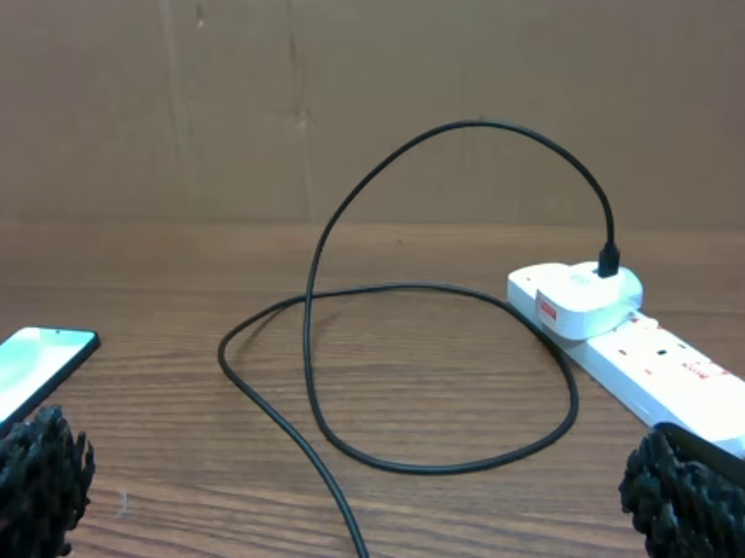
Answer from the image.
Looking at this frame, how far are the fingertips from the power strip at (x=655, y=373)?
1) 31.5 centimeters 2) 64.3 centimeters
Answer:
1
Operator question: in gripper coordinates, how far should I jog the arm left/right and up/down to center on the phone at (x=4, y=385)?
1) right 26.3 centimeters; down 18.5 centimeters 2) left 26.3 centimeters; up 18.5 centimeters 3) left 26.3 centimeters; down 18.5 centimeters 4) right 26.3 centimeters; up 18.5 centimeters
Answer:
3
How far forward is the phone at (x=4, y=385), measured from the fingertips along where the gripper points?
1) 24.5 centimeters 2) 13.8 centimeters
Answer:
1
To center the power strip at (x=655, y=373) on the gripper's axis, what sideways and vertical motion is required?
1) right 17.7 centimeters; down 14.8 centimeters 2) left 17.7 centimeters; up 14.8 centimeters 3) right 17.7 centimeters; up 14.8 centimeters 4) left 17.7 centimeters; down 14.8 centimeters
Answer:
1
